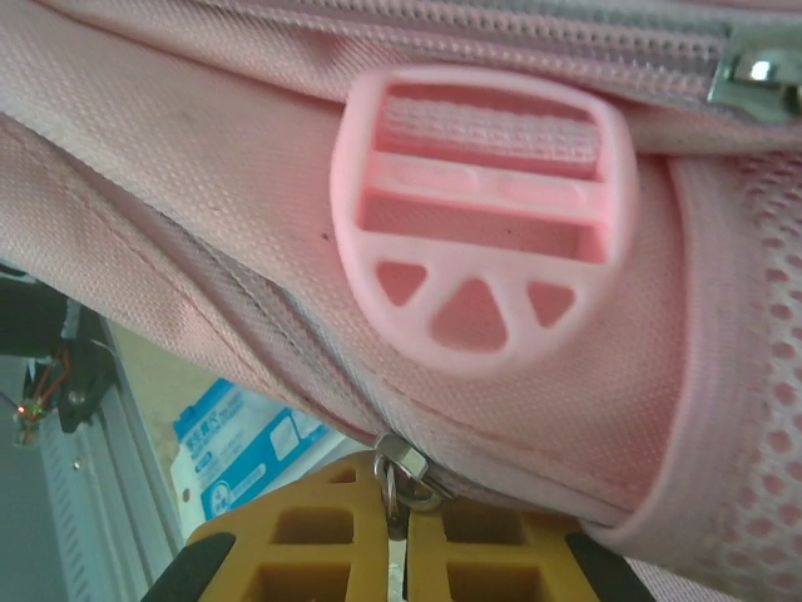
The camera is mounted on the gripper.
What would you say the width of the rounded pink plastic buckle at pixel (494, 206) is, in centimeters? It's about 3.7 centimeters across.
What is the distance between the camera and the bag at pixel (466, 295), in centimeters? It's about 6.0 centimeters away.
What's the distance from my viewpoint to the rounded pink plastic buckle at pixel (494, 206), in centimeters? 6.2 centimeters from the camera.
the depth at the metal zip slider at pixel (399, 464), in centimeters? It's 6.4 centimeters away.
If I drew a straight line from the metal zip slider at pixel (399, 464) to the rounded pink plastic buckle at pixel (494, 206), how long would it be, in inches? I get 1.4 inches.
